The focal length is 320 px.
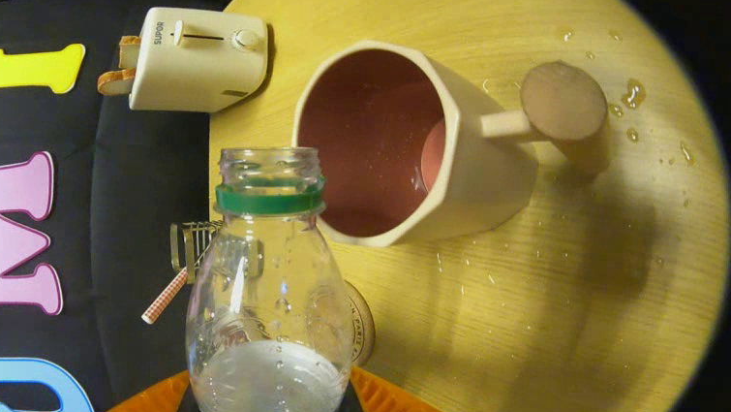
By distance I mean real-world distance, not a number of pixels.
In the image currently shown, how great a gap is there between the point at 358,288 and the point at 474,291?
10.2 cm

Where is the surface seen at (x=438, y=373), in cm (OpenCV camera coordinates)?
(5.6, 12.2, 18.0)

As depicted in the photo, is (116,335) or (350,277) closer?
(350,277)

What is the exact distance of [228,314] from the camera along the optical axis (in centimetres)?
7.9

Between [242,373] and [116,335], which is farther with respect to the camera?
[116,335]

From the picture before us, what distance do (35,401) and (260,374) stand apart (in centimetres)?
73.6

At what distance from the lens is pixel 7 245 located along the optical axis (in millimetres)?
278

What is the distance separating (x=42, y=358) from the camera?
285 millimetres

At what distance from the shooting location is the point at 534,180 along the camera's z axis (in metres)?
0.143

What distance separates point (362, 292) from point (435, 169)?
0.125 meters

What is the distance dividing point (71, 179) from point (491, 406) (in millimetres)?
676

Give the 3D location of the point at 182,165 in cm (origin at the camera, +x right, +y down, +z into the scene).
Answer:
(-34.2, -10.0, 53.1)

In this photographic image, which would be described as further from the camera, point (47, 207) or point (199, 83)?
point (47, 207)

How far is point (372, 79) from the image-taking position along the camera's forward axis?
11.7 centimetres

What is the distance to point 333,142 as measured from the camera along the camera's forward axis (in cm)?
13.4

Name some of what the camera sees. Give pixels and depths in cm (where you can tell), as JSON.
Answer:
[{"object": "cream faceted mug", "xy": [412, 147], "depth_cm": 16.7}, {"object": "clear plastic bottle", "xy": [268, 318]}]

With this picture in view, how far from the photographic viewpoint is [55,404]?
27.0 centimetres

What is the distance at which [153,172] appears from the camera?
0.491 metres
